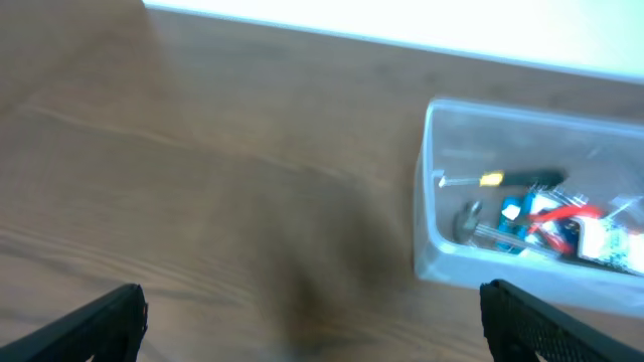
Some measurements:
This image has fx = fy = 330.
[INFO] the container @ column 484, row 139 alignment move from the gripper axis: 19.9cm right and 5.9cm down.
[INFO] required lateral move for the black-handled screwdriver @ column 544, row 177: Right.
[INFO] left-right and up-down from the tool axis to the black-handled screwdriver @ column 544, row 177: 27.0cm right and 9.8cm down.
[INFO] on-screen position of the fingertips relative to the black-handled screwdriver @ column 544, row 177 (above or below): Below.
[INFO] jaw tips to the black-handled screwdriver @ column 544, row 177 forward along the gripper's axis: 28.9cm.
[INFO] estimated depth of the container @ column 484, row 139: 40.6cm.
